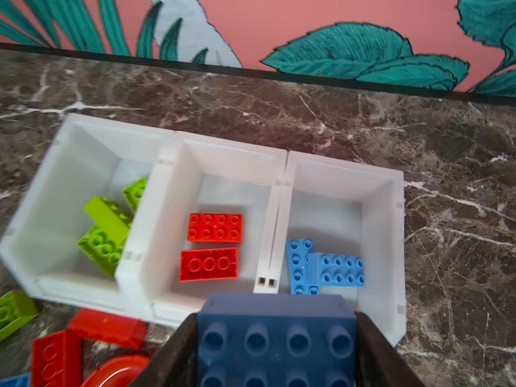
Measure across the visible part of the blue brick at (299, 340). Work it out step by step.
True span: about 5.3 cm
Endpoints: (198, 340), (355, 340)
Span in the image = 355 - 198 = 157 px
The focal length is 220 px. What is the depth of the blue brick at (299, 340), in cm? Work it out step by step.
Depth = focal length * true span / span in the image = 220 * 5.3 / 157 = 7.4 cm
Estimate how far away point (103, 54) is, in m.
0.385
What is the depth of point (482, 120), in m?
0.337
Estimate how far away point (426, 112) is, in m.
0.339
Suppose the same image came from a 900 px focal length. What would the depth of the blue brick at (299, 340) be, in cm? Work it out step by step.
Depth = focal length * true span / span in the image = 900 * 5.3 / 157 = 30.4 cm
